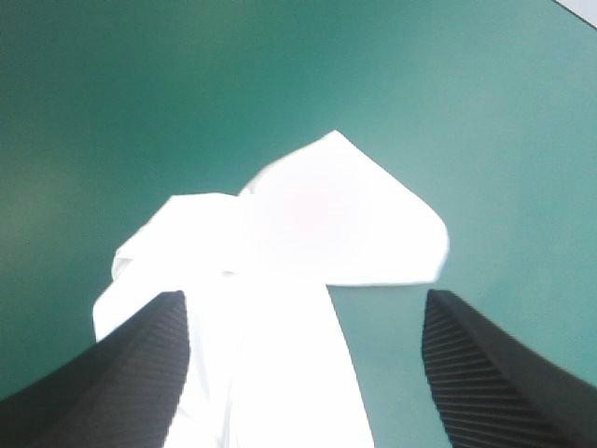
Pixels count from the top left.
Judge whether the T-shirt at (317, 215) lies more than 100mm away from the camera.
Yes
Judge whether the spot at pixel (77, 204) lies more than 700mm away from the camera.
No
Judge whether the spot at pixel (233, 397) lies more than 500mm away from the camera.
No
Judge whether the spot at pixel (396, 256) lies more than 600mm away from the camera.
No
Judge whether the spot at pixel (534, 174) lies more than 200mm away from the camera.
Yes
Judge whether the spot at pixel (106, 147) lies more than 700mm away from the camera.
No
